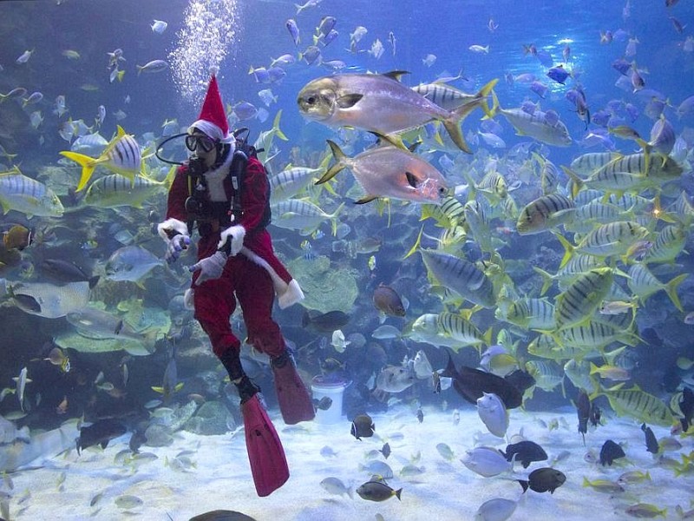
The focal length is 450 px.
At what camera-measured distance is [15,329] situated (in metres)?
6.42

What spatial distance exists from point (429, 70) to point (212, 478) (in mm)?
35762

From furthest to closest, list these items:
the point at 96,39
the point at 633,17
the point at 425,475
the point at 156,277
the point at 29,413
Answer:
1. the point at 633,17
2. the point at 96,39
3. the point at 156,277
4. the point at 29,413
5. the point at 425,475

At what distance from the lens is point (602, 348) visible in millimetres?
6164

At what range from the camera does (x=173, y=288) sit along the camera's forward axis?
7.89 meters

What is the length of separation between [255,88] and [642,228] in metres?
36.8

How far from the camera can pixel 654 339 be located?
706 cm

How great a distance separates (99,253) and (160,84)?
16.6 meters

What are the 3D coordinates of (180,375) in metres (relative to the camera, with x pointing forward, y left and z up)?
(7.37, 2.76, -1.90)

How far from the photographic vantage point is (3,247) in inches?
169

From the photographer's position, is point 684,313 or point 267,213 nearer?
point 267,213

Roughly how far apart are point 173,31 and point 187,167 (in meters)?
25.0

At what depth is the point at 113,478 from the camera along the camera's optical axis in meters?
5.05

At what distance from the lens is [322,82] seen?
235 cm

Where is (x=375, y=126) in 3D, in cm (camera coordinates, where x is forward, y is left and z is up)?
(238, -15, 72)

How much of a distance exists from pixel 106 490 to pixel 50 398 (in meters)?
2.51

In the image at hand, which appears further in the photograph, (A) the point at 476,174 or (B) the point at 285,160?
(B) the point at 285,160

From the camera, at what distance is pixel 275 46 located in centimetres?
3038

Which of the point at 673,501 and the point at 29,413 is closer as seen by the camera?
the point at 673,501

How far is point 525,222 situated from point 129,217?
659 centimetres

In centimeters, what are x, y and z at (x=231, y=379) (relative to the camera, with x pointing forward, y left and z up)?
(294, 76, -78)

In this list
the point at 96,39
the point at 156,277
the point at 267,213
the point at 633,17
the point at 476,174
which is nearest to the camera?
the point at 267,213

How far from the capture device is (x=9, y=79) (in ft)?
44.8
